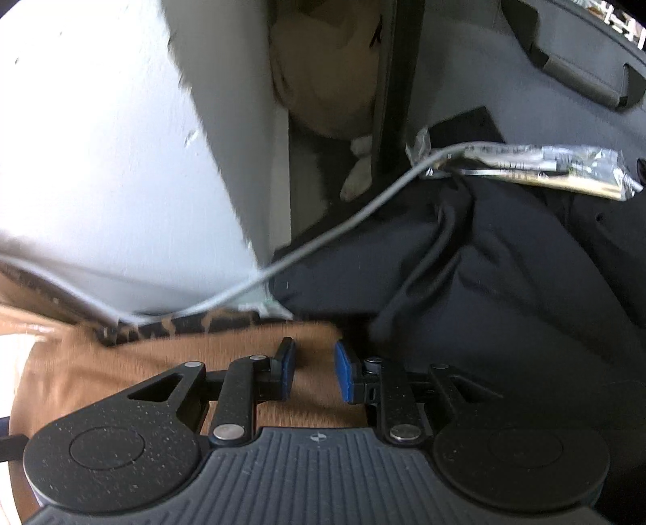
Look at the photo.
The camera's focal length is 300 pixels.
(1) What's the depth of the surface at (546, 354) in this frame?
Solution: 12.1 centimetres
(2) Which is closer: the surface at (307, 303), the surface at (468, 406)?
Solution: the surface at (468, 406)
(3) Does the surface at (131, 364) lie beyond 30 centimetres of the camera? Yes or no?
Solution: no
